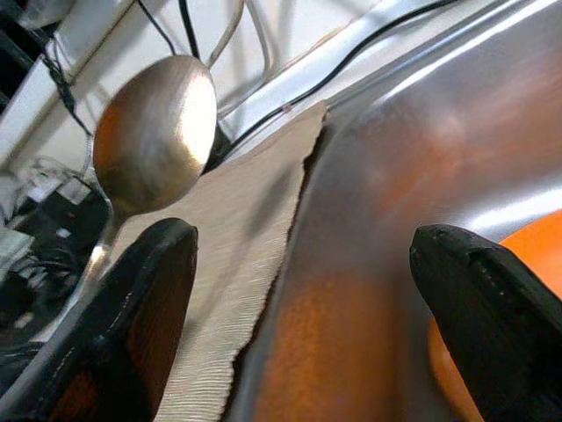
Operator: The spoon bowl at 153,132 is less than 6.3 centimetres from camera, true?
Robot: no
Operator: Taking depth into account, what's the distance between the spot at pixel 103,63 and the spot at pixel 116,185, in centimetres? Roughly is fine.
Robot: Best guess: 43 centimetres.
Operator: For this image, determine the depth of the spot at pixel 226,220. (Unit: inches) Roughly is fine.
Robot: Around 12 inches.
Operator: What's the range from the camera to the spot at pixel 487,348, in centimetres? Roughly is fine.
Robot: Roughly 7 centimetres from the viewpoint.
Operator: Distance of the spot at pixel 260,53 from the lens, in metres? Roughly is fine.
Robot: Close to 0.42 metres.
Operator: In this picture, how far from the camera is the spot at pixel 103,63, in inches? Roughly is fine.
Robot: That's 19 inches.
